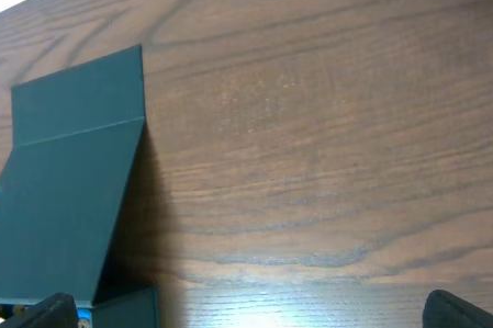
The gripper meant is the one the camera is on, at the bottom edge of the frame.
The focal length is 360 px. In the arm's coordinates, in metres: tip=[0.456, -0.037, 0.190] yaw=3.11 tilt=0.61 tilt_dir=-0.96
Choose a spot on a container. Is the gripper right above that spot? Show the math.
Container: pixel (62, 213)
Where the gripper would land: (344, 246)
Error right in the picture ≈ -0.255 m
Error up in the picture ≈ 0.023 m
Picture right, in the arm's axes = (cos(yaw), sin(yaw)) = (cos(3.11), sin(3.11)) = (-1.000, 0.032)
Picture up, in the arm's axes = (-sin(yaw), cos(yaw)) = (-0.032, -1.000)
Move = error right · picture right + error up · picture up = -0.255 · (-1.000, 0.032) + 0.023 · (-0.032, -1.000) = (0.254, -0.031) m
Goal = tip + move = (0.456, -0.037) + (0.254, -0.031) = (0.710, -0.068) m
Length of the move = √(0.254² + (-0.031)²) = 0.256 m
Lined up (within 0.02 m)? 0.256 ≥ 0.02, so no
